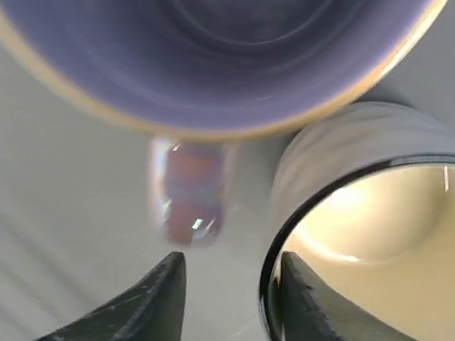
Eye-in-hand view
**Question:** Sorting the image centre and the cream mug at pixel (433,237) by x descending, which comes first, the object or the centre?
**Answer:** the object

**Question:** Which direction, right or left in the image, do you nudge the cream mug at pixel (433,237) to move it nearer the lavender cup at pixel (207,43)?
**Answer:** left

